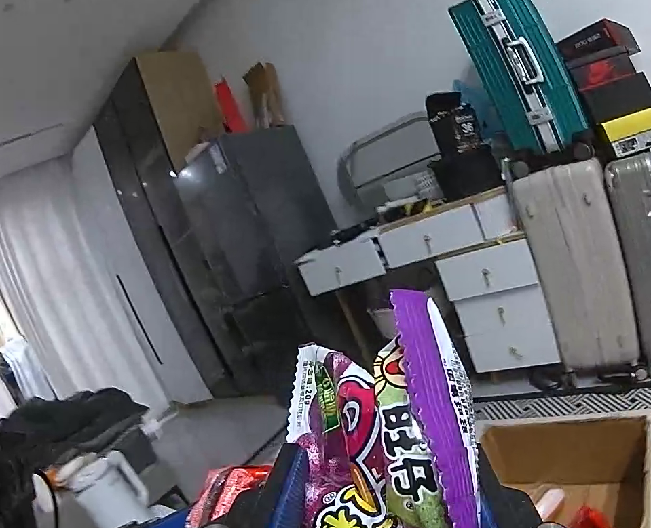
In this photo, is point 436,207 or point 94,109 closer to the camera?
point 436,207

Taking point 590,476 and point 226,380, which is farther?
point 226,380

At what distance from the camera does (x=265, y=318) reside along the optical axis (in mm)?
2138

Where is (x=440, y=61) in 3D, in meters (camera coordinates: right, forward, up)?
(0.461, 1.635, 0.917)

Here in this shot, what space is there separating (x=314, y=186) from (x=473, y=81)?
961mm

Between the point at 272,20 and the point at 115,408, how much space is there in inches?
83.45

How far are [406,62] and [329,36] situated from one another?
18.05 inches

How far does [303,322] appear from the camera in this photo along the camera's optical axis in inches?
76.96

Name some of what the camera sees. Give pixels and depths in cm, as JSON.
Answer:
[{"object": "purple bag", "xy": [396, 480], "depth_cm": 9.6}]

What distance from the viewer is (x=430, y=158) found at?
1.735 meters

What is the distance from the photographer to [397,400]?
10.7cm

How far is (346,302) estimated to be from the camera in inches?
72.82

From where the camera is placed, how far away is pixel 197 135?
2.336 meters

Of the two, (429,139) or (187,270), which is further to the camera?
(187,270)

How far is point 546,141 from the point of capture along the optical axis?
1137 mm

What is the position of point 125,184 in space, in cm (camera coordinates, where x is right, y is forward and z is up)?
(-139.0, 264.3, 60.8)

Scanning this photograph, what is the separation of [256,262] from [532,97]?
4.650 ft

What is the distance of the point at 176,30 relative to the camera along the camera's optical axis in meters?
2.471
